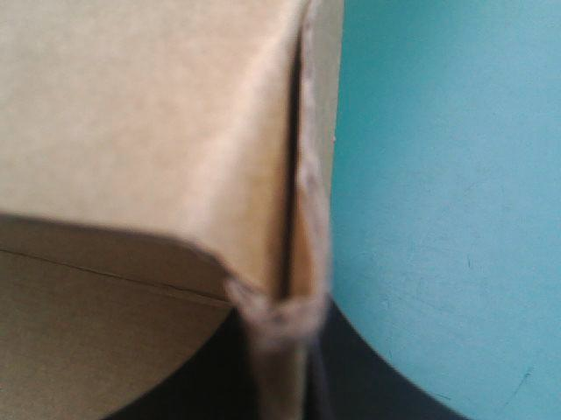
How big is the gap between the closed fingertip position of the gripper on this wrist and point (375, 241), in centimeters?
10.6

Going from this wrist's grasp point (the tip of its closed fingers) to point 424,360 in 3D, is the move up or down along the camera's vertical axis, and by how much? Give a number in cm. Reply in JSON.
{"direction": "down", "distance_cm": 4.4}

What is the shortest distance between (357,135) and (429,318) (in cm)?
10.7

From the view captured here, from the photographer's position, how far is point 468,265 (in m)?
0.212

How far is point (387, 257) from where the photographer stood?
21.3 centimetres

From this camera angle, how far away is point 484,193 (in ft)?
0.730

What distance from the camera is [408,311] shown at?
0.668ft

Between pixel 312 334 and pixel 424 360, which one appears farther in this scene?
pixel 424 360

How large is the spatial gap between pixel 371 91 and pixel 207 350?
21.7cm

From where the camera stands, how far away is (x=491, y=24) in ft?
0.868

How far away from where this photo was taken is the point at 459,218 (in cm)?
22.0

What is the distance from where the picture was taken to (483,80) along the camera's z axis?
25.0cm

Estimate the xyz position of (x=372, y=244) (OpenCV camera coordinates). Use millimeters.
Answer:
(46, 27, 216)

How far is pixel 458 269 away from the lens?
0.211m

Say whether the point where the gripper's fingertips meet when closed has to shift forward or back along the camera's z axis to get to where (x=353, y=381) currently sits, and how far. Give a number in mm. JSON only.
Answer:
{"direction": "back", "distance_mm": 52}

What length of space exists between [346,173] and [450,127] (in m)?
0.063

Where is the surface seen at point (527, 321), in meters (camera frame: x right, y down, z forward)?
(0.112, 0.060, 0.198)

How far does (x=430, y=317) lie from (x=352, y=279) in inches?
1.54

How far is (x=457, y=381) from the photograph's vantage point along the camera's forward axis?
0.618 ft

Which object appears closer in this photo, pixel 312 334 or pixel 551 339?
pixel 312 334

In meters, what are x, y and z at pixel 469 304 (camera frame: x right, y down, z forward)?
(0.089, 0.054, 0.205)

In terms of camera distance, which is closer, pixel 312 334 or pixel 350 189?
pixel 312 334

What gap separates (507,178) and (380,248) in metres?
0.076

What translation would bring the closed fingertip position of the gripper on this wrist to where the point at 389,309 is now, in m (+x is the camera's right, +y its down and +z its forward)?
(0.050, 0.024, 0.081)

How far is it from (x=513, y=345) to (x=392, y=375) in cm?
15.3
